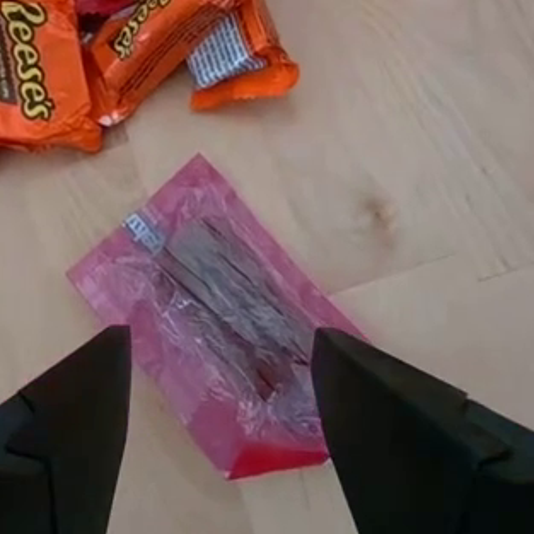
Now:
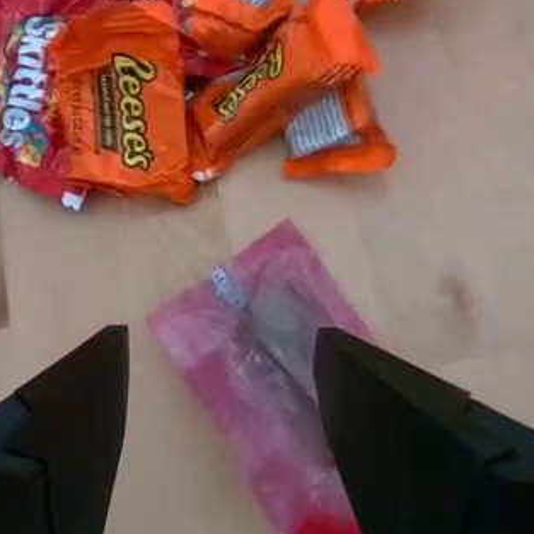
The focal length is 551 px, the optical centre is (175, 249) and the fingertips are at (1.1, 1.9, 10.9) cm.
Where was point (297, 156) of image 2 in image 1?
[202, 87]
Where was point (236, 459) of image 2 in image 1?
[169, 402]
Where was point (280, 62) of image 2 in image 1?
out of view
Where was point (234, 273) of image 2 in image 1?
[150, 217]
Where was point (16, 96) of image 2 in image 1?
out of view
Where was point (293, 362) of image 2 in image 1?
[216, 300]
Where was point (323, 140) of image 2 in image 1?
[225, 68]
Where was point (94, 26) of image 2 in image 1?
out of view
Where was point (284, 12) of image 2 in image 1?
out of view
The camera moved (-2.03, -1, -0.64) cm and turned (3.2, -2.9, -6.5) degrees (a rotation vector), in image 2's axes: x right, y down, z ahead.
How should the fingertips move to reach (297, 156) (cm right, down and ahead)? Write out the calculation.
Match in image 1: (202, 87)
Lens distortion: small
Without the rotation = (202, 87) rotated by (-3.2, 2.9, 6.5) degrees = (246, 125)
Parallax in x = 246 - 297 = -51 px
Pixels from centre = 246 - 175 = 71 px
Depth = (focal length * move right - pixels from centre * move ahead) / parallax = (551 * (-2.03) - 71 * (-0.64)) / (-51) = (-1118.53 - (-45.44)) / (-51) = -1073.09 / (-51) = 21.0 cm
Right of the camera = (x - centre x) * depth / focal length = (297 - 175) * 21.0 / 551 = 4.6 cm
Down from the camera = (y - centre y) * depth / focal length = (156 - 249) * 21.0 / 551 = -3.5 cm
From the fingertips = (right, down, depth) - fingertips = (4.6, -3.5, 21.0) - (1.1, 1.9, 10.9) = (3.5, -5.4, 10.1) cm
Between the fingers? no
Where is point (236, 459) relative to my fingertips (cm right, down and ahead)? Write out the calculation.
Match in image 1: (169, 402)
Lens distortion: small
Without the rotation = (169, 402) rotated by (-3.2, 2.9, 6.5) degrees = (178, 436)
Parallax in x = 178 - 236 = -58 px
Pixels from centre = 178 - 175 = 3 px
Depth = (focal length * move right - pixels from centre * move ahead) / parallax = (551 * (-2.03) - 3 * (-0.64)) / (-58) = (-1118.53 - (-1.92)) / (-58) = -1116.61 / (-58) = 19.3 cm
Right of the camera = (x - centre x) * depth / focal length = (236 - 175) * 19.3 / 551 = 2.1 cm
Down from the camera = (y - centre y) * depth / focal length = (459 - 249) * 19.3 / 551 = 7.4 cm
From the fingertips = (right, down, depth) - fingertips = (2.1, 7.4, 19.3) - (1.1, 1.9, 10.9) = (1.0, 5.5, 8.4) cm
Between the fingers? no
